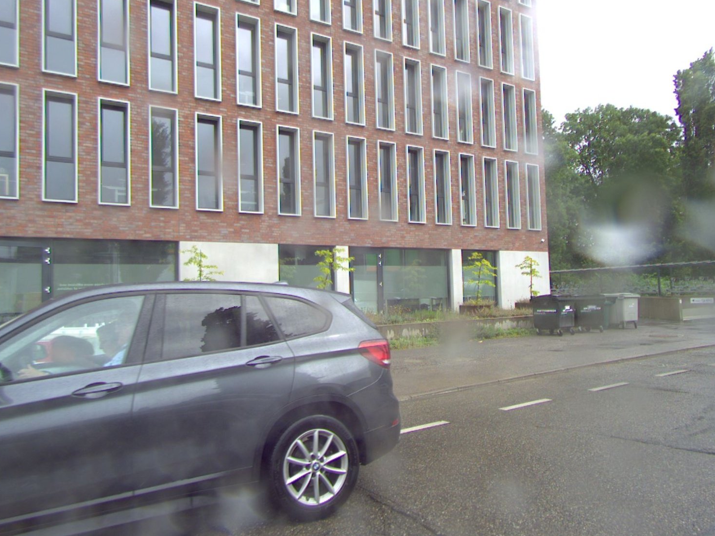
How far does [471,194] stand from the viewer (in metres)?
20.5

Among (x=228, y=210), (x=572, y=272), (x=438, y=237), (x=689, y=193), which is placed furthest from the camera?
(x=689, y=193)

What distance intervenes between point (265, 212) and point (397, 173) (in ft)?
18.7

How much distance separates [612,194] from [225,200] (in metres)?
50.8

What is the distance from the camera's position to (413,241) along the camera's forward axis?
18844 mm

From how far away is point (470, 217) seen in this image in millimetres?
20523

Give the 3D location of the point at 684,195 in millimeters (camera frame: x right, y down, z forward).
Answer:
(41074, -8734, 62615)

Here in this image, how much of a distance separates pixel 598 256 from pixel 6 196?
54.1m

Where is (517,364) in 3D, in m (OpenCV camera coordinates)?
(3.07, 1.80, 9.43)

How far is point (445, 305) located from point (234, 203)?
8.65 meters

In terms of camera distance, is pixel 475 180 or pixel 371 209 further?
pixel 475 180

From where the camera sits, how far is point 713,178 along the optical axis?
186ft

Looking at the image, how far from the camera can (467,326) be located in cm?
1555

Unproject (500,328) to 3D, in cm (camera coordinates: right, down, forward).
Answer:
(479, 196, 1641)

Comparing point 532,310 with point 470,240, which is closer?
point 532,310

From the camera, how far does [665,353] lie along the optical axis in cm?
1105

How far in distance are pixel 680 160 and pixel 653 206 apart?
7823mm

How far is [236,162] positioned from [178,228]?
2743 millimetres

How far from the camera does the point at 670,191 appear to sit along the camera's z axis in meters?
64.7

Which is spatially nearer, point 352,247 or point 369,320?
point 369,320

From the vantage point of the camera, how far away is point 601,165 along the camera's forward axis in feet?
186

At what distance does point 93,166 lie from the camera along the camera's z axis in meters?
13.0

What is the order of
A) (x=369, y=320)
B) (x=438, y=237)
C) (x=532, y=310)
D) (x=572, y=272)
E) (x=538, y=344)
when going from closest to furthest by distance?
(x=369, y=320) → (x=538, y=344) → (x=532, y=310) → (x=438, y=237) → (x=572, y=272)
